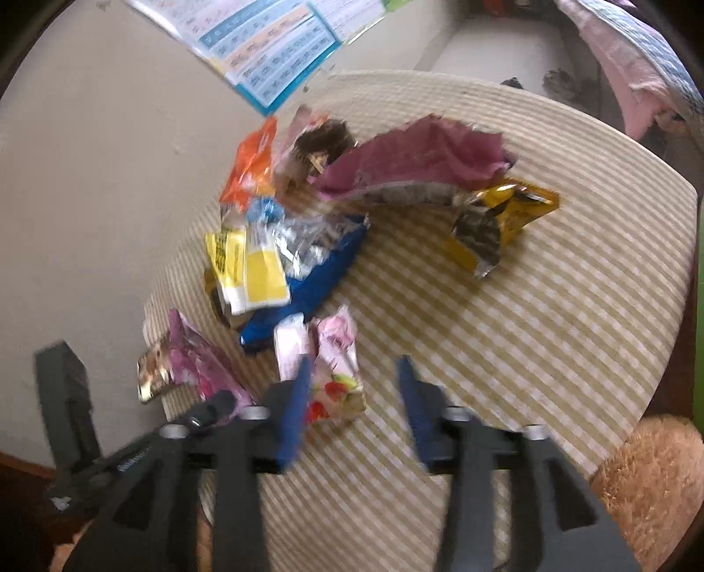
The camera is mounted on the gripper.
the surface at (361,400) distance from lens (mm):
145
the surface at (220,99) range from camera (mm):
418
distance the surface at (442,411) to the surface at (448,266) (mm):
106
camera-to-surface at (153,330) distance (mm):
340
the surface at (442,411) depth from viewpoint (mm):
78
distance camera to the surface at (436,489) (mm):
121
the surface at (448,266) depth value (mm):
163
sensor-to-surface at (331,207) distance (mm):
229
